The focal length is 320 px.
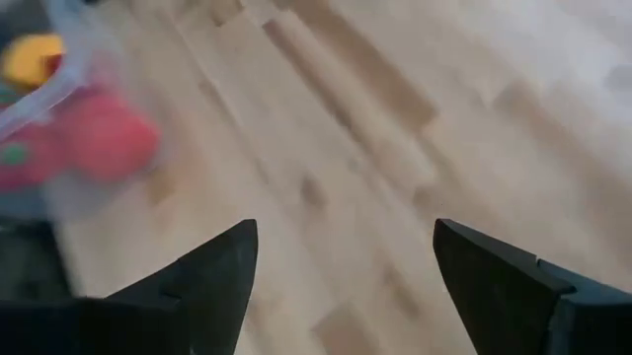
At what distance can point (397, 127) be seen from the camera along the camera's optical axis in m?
0.326

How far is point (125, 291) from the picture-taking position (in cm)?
6.1

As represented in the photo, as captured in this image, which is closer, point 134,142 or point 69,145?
point 69,145

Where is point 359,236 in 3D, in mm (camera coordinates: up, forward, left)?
(-53, 297, -35)

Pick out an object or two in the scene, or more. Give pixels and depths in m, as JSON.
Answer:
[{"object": "pepper tub", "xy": [59, 89], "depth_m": 0.212}]

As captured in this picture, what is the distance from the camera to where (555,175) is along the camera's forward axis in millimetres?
290

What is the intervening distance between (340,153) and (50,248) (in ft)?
1.051

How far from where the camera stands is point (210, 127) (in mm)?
356

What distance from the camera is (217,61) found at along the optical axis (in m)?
0.384

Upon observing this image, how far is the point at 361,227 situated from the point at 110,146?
24.5cm

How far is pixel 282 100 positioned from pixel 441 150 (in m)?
0.176

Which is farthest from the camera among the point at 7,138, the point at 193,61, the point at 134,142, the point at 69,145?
the point at 193,61

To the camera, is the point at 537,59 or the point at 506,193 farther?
the point at 537,59

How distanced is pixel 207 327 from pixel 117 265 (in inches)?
12.42

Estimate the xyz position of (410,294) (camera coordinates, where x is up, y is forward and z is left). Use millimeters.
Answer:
(-100, 275, -76)

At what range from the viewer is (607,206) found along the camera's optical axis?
0.275 metres

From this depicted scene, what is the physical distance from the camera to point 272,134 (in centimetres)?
34.3

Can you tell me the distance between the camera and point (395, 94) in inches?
13.31
